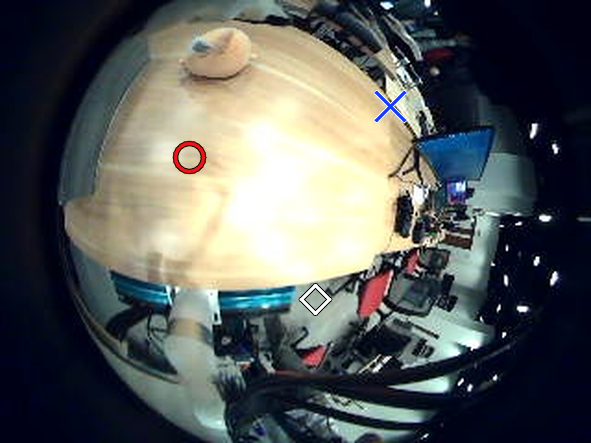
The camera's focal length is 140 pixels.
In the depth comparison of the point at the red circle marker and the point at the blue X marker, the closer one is the point at the red circle marker.
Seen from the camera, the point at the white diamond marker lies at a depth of 134 cm.
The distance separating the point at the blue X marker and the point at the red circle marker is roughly 93 cm.
